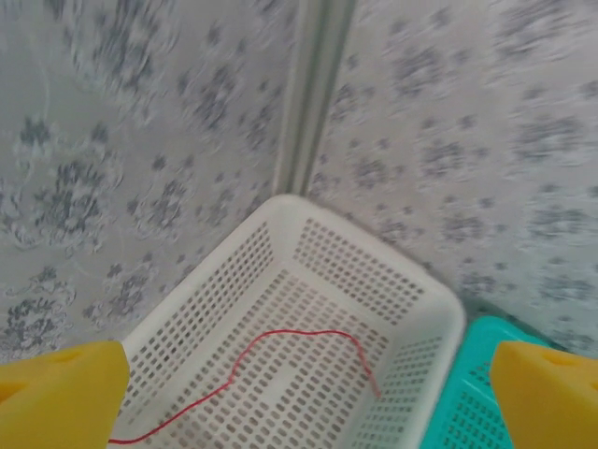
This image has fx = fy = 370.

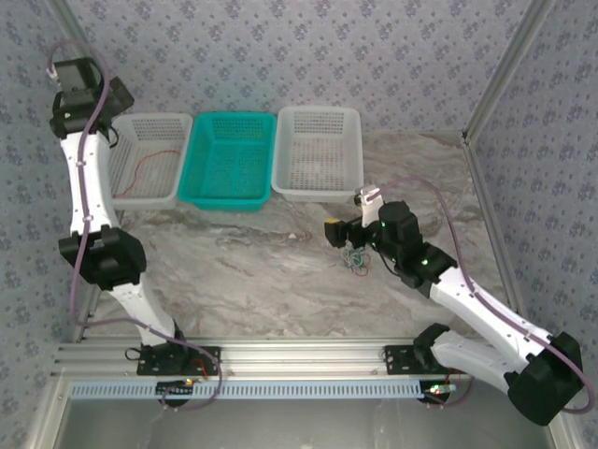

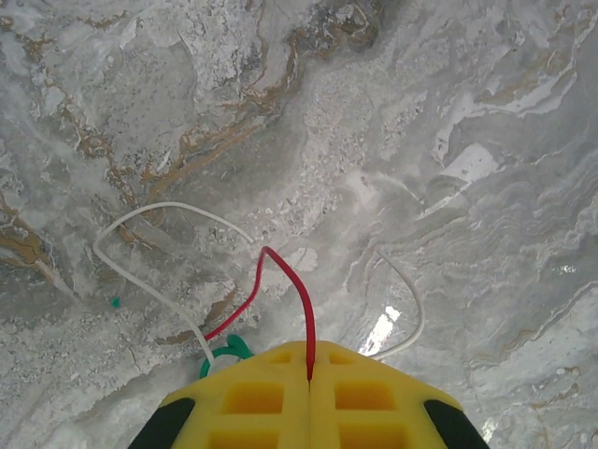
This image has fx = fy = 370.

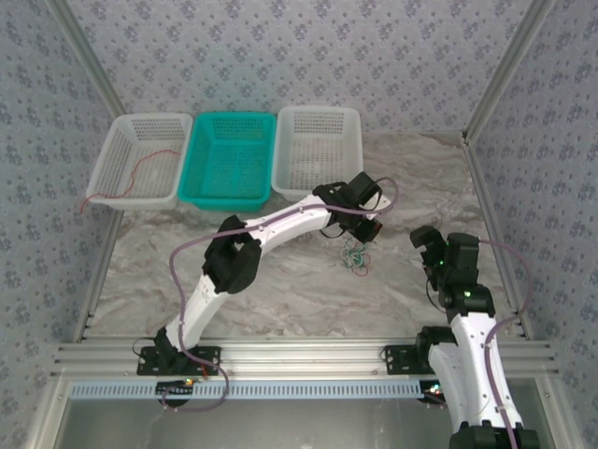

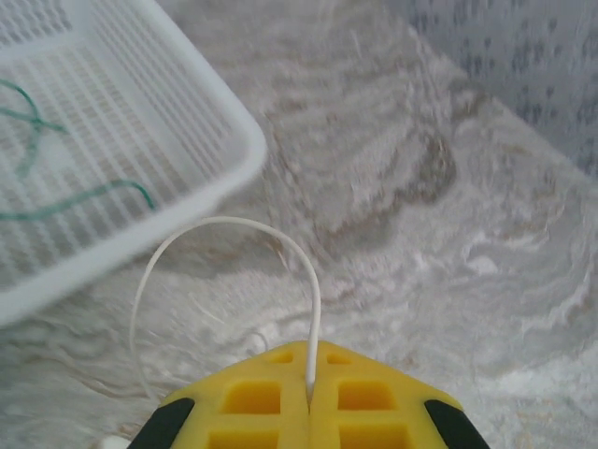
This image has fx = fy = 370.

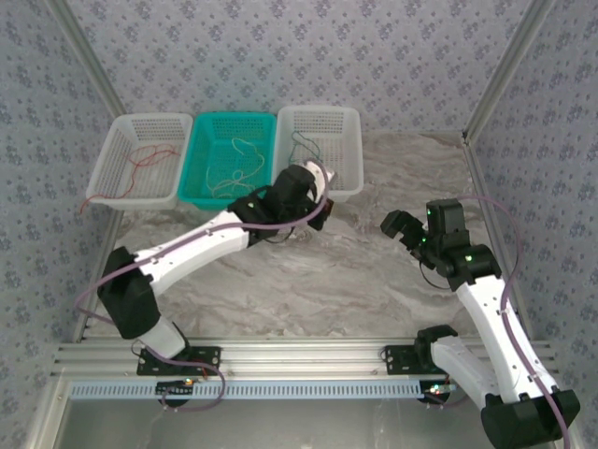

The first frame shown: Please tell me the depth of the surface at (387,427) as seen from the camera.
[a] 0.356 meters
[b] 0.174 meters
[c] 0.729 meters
[a] 0.356 meters
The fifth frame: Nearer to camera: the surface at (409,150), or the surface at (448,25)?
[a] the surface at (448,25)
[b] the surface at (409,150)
[b] the surface at (409,150)
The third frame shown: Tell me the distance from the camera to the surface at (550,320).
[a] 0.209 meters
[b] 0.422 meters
[a] 0.209 meters
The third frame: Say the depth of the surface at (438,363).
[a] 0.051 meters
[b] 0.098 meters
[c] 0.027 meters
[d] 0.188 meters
[d] 0.188 meters
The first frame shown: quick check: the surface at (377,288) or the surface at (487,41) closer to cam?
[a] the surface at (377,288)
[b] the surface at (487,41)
[b] the surface at (487,41)
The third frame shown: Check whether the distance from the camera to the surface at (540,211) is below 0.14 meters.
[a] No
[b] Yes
[a] No
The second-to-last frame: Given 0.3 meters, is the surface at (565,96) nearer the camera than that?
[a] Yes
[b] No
[b] No
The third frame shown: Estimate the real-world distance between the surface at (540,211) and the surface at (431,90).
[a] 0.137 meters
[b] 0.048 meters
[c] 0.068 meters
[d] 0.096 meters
[d] 0.096 meters
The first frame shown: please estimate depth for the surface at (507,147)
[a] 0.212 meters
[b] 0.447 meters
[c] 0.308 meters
[c] 0.308 meters
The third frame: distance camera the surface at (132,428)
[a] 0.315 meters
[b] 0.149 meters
[b] 0.149 meters
